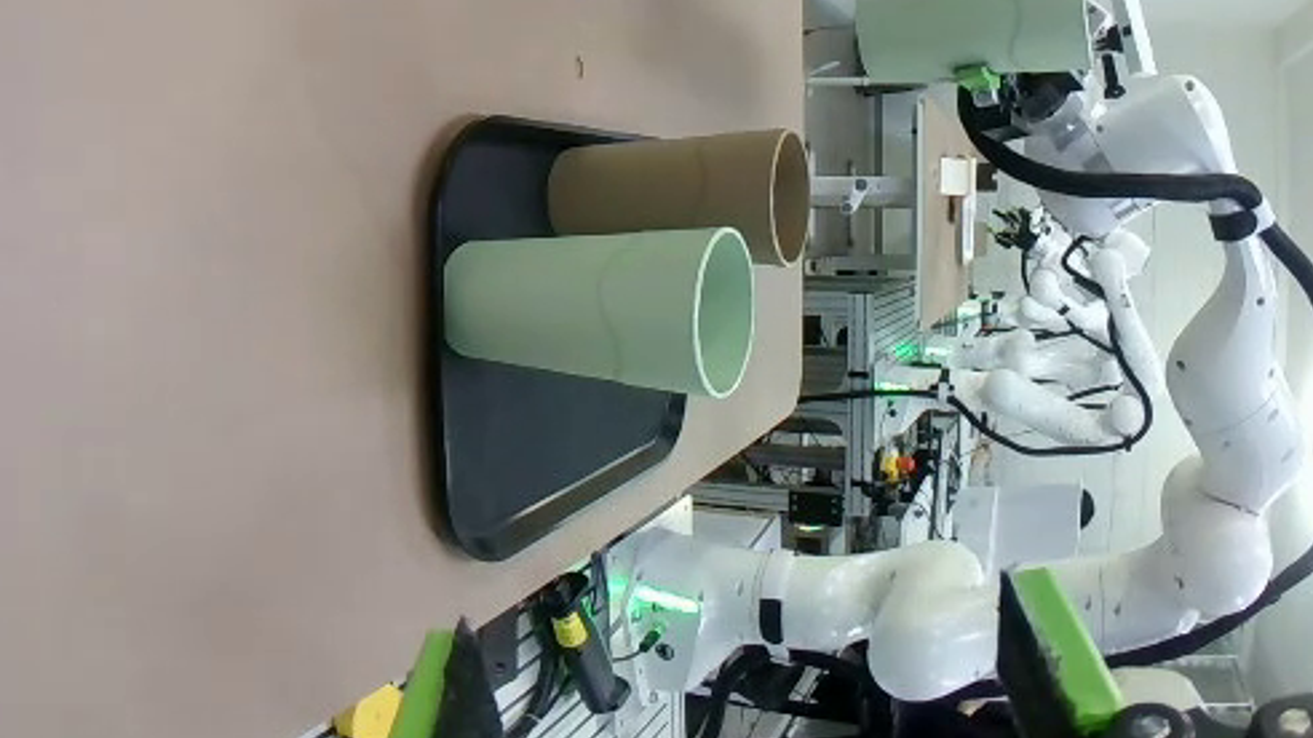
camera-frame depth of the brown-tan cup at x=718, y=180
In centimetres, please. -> 55.9 cm
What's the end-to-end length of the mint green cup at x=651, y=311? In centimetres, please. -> 16.2 cm
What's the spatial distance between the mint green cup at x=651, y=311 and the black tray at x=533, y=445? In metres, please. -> 0.221 m
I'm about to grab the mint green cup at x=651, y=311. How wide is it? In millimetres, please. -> 67 mm
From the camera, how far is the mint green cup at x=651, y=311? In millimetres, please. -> 435 mm
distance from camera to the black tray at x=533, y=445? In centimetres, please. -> 60.6 cm
